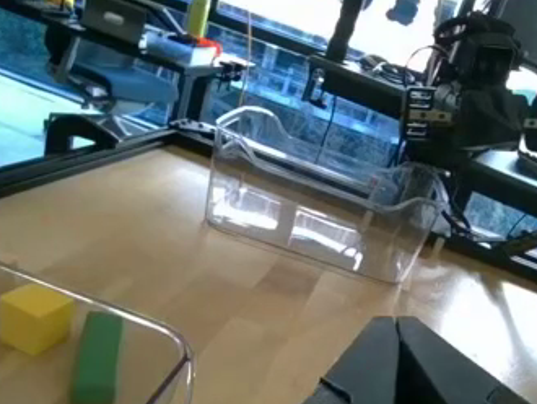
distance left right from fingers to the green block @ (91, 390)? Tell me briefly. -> Should be 15.9 cm left.
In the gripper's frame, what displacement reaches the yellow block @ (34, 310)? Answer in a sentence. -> Move 20.6 cm left, 9.2 cm down and 19.9 cm forward.
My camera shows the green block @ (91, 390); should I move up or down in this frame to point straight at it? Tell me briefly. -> Down, in the image.
